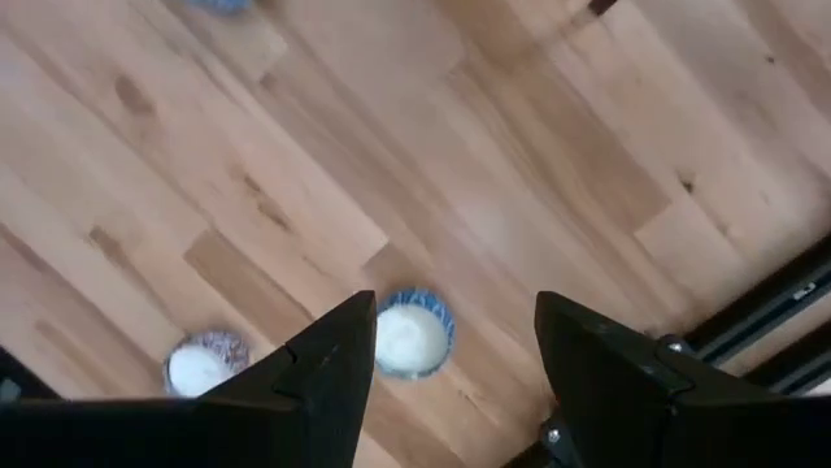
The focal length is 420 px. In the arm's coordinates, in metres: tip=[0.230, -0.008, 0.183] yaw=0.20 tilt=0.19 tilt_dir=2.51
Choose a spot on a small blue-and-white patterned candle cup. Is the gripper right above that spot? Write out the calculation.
Small blue-and-white patterned candle cup: at (417, 325)
Going straight down, the gripper lands at: (475, 200)
Error right in the image ~ -0.037 m
Error up in the image ~ -0.084 m
Image right, in the arm's axes = (cos(yaw), sin(yaw)) = (cos(0.20), sin(0.20)) = (0.980, 0.199)
Image up, in the arm's axes = (-sin(yaw), cos(yaw)) = (-0.199, 0.980)
Move = error right * image right + error up * image up = -0.037 * (0.980, 0.199) + (-0.084) * (-0.199, 0.980) = (-0.020, -0.090) m
Target = tip + move = (0.230, -0.008) + (-0.020, -0.090) = (0.210, -0.098) m
Distance to move = sqrt((-0.020)**2 + (-0.090)**2) = 0.092 m
Lined up (within 0.02 m)? 0.092 >= 0.02, so no
